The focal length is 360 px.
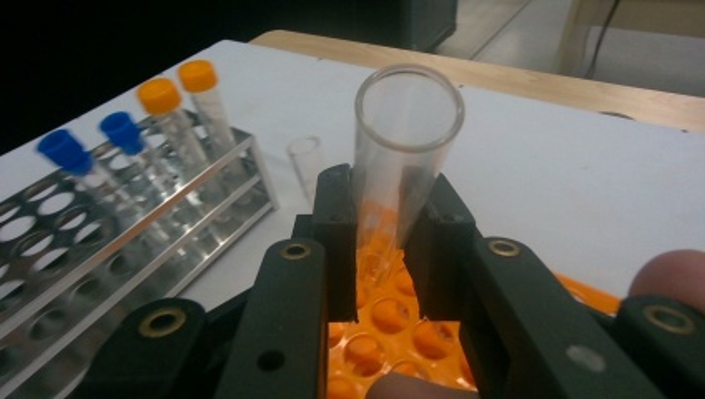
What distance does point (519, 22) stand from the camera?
213.6cm

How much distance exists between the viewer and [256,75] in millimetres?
478

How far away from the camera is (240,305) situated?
7.1 centimetres

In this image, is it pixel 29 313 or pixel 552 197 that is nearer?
pixel 29 313

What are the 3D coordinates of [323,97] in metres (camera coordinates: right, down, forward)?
(-0.033, -0.118, 0.419)

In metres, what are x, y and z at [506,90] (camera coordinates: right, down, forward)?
(0.181, -0.127, 0.421)

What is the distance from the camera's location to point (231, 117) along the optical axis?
0.409 meters

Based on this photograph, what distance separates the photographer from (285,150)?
0.354 meters

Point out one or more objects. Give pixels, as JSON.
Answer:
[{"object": "open clear tube", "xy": [403, 158]}]

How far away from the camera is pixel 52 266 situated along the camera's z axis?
186 mm

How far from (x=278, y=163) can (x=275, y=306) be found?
11.48 inches

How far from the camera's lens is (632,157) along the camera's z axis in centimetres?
29.5

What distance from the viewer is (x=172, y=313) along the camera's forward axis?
6.1 cm

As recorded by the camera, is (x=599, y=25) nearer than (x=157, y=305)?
No

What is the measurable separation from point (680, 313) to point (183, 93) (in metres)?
0.512

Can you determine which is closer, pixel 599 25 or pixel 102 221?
pixel 102 221

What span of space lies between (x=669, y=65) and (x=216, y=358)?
210.2 centimetres

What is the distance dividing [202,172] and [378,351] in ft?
0.496
